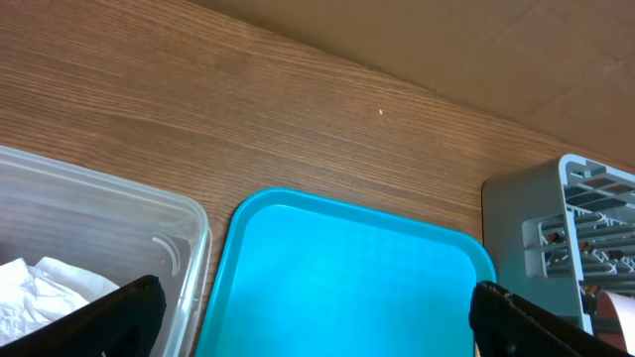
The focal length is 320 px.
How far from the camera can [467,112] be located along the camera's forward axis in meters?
0.467

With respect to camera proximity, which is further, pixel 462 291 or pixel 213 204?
pixel 462 291

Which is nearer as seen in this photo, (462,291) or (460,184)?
(462,291)

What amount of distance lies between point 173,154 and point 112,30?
0.158 meters

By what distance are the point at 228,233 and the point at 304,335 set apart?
0.119 meters

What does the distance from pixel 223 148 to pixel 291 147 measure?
0.073 metres

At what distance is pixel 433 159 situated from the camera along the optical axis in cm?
42.1

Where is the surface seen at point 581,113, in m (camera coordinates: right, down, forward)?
(0.374, -0.094, 0.452)

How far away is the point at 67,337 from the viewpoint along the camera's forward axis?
6.0 centimetres

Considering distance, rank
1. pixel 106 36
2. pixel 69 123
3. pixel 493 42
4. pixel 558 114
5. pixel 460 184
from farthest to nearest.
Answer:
1. pixel 558 114
2. pixel 460 184
3. pixel 493 42
4. pixel 106 36
5. pixel 69 123

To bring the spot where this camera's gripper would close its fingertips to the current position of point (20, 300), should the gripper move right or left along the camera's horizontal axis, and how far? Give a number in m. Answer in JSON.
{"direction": "left", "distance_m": 0.185}

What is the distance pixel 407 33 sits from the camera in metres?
0.378

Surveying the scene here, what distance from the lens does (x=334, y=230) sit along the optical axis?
34.4 centimetres

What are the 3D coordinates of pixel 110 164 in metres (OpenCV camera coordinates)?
(-0.196, -0.015, 0.302)

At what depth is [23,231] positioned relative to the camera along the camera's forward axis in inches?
10.36

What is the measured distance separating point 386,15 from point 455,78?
0.450 ft

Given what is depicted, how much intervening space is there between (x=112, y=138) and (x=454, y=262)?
389 mm

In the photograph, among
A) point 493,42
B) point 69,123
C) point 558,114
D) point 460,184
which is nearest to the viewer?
point 69,123

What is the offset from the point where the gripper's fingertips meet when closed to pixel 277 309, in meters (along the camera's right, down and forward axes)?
(-0.037, 0.089, 0.207)

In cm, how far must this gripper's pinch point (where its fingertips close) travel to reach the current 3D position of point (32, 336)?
6.3

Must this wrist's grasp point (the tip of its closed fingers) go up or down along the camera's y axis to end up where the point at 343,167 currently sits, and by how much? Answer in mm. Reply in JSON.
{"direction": "up", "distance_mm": 49}

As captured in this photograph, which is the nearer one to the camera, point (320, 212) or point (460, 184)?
point (320, 212)

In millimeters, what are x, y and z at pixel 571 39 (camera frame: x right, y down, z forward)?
(276, -154, 348)

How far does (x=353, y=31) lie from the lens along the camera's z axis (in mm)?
390

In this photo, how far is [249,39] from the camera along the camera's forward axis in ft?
1.295

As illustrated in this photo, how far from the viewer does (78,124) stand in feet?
1.001

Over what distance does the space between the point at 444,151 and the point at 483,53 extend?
0.415 ft
